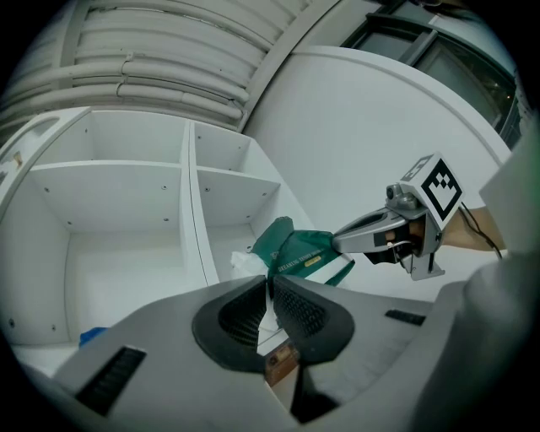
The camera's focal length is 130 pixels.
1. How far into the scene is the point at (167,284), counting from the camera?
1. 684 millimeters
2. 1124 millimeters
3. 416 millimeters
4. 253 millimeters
4. 253 millimeters
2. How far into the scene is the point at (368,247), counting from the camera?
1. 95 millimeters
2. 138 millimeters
2. 138 millimeters
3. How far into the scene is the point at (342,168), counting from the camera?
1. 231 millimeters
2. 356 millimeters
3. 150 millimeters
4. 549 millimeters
4. 549 millimeters
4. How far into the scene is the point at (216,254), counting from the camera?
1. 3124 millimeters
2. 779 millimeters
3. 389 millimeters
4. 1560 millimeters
3. 389 millimeters
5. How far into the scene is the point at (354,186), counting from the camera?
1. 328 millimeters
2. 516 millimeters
2. 516 millimeters
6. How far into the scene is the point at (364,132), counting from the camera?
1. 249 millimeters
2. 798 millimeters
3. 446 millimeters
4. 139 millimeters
3. 446 millimeters
